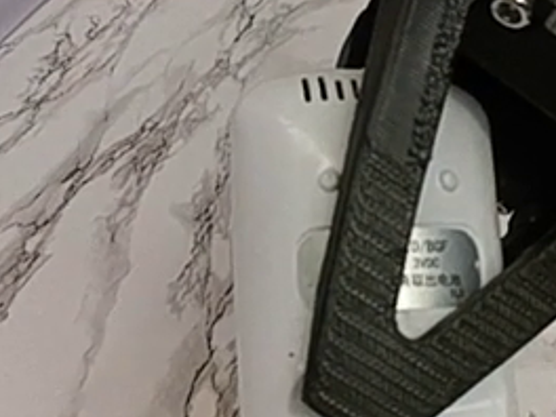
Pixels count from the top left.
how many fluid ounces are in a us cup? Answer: 8 fluid ounces
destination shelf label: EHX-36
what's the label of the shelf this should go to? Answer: EHX-36
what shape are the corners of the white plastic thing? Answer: rounded
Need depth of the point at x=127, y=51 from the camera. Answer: 0.512 metres.
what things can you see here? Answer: there's a white plastic device with a silver label, a black ridged gripper part over it, and a marble-patterned surface underneath.
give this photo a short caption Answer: white plastic device on a marble-patterned surface
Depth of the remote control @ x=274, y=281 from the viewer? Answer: 0.106 metres.
